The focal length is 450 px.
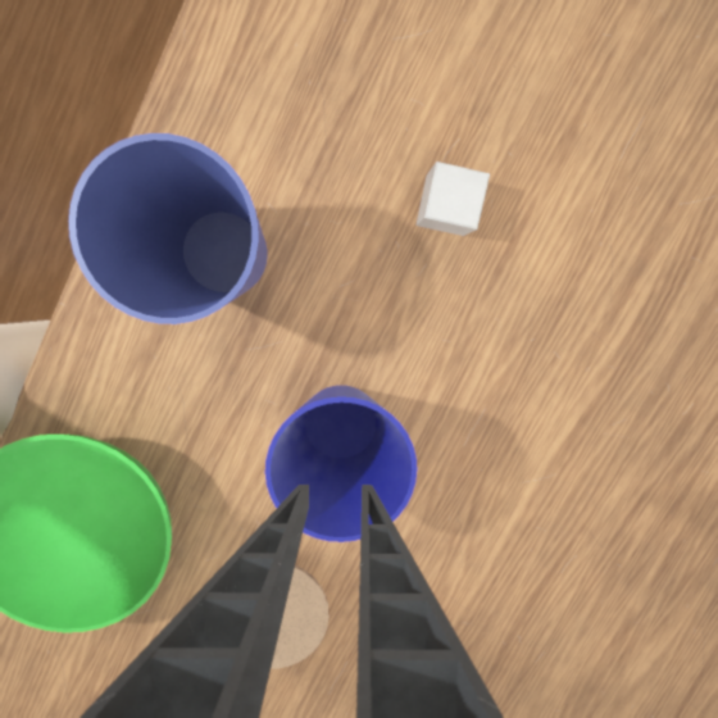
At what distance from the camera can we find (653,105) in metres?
0.327

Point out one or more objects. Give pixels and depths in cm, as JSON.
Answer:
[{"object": "cup", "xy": [341, 460], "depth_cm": 34.5}, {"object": "bowl", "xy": [78, 532], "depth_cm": 34.8}, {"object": "block", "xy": [453, 199], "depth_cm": 29.5}]

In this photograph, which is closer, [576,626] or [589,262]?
[589,262]

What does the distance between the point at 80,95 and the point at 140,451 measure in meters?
0.604

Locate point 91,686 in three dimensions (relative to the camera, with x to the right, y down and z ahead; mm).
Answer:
(-219, 269, 371)

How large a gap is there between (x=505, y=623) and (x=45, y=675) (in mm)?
380

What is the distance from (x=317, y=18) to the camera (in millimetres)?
309

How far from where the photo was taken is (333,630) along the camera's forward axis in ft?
1.227

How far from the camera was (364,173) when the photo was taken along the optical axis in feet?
1.065

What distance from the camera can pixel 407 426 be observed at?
0.352m

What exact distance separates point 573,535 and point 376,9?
0.423 meters

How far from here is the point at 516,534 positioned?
0.369m

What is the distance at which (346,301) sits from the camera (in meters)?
0.337

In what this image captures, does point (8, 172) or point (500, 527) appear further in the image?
point (8, 172)

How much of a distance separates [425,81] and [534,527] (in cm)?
35.0

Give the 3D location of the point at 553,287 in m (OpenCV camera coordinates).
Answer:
(0.147, -0.054, 0.342)

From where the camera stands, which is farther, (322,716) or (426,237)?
(322,716)

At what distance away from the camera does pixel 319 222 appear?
328mm
